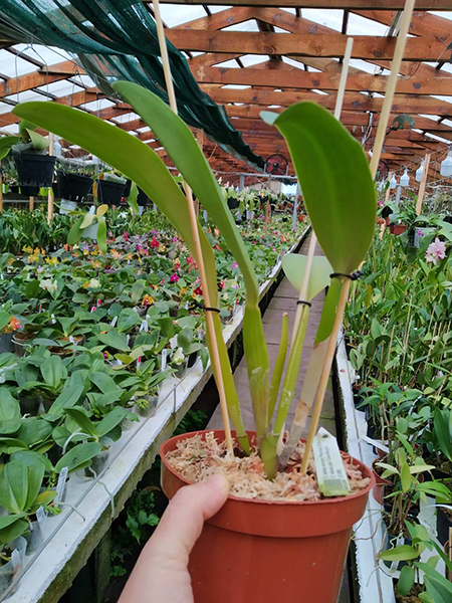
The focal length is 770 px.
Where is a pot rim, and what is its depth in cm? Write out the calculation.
Position in the image: (261, 499)
Opposite edges: (159, 451), (370, 491)
Apparent size = sqrt((370 - 159)^2 + (491 - 451)^2) = 215 px
Real size: about 15.5 cm
Distance = focal length * real size / apparent size = 770 * 15.5 / 215 = 55.5 cm
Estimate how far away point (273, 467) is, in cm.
61.9
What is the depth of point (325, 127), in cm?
46.9
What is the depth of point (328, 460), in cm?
59.2
